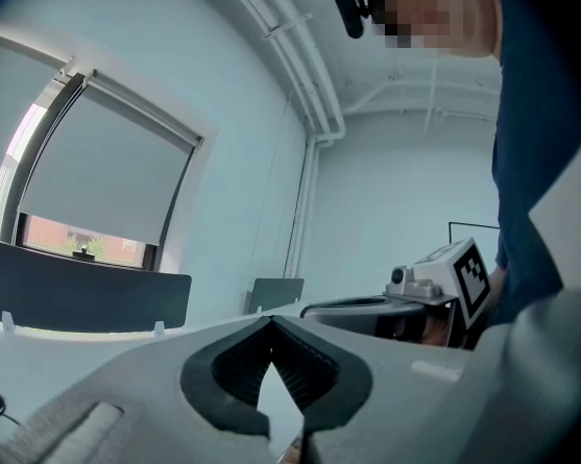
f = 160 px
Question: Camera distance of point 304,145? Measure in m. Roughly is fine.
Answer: 1.83

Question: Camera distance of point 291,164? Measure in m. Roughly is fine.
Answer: 1.55

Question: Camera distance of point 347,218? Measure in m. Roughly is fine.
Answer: 1.69

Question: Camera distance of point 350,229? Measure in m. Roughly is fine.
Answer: 1.65

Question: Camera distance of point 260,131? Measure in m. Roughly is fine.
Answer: 1.08

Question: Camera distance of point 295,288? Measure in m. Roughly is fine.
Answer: 1.44

